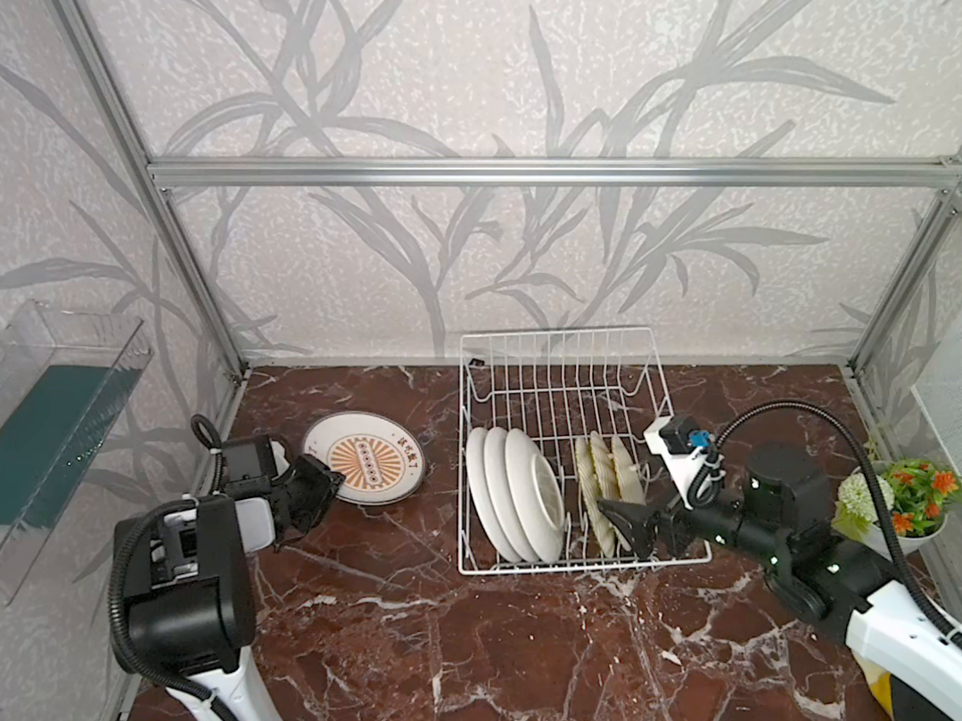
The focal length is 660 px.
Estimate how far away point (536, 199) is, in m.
1.03
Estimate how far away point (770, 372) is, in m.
1.23
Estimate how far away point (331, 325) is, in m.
1.22
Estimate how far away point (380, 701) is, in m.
0.85
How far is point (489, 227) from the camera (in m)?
1.06
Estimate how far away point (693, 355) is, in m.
1.28
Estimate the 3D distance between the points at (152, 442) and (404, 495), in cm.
40.0
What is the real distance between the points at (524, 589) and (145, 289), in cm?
73.2
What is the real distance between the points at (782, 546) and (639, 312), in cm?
68.8
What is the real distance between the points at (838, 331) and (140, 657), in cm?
120.1
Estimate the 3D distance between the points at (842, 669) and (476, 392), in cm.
69.9
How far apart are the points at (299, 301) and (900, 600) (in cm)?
101.4
